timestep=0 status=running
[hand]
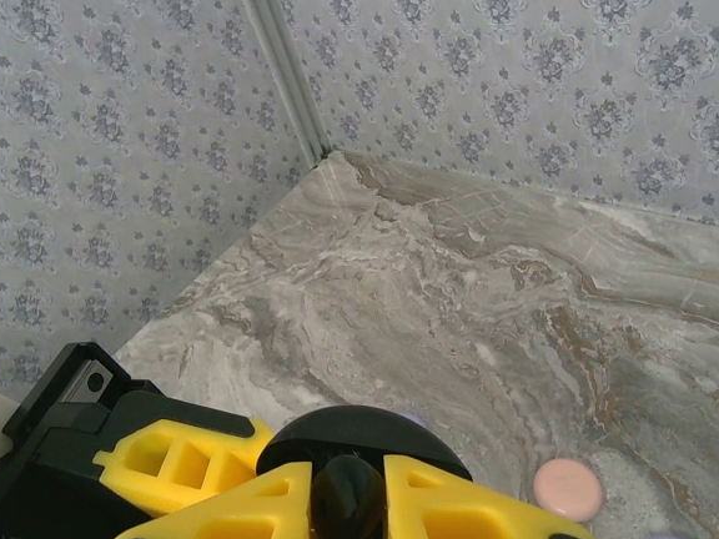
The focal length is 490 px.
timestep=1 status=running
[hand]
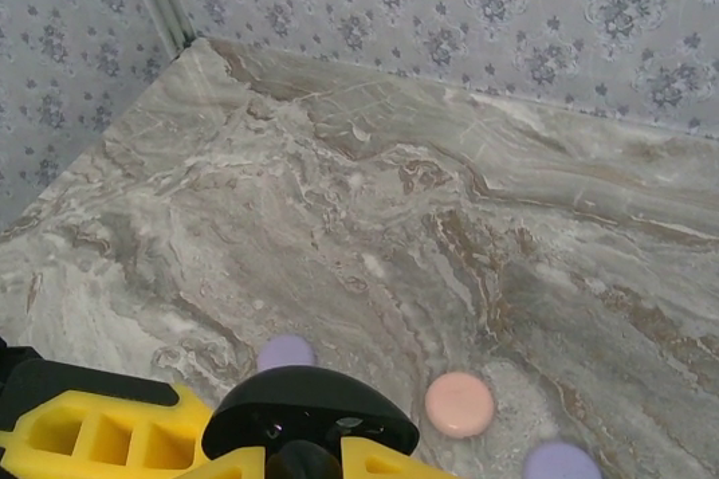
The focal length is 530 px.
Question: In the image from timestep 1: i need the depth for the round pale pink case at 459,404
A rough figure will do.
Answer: 39 centimeters

